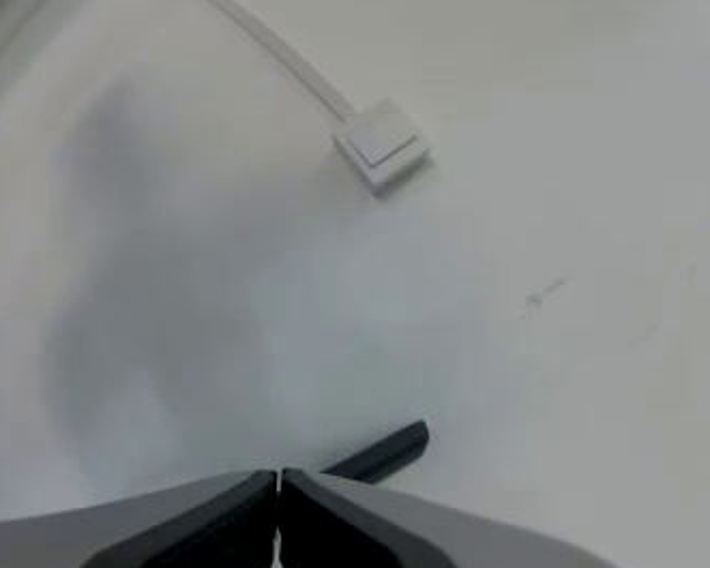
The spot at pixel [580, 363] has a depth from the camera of 40.4 cm.
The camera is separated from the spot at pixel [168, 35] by 43.4 cm.
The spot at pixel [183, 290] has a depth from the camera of 41.2 cm.
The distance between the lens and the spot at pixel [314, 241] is 41.5 cm.
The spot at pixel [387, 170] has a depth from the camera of 37.7 cm.
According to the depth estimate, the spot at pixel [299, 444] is 40.2 cm from the camera.
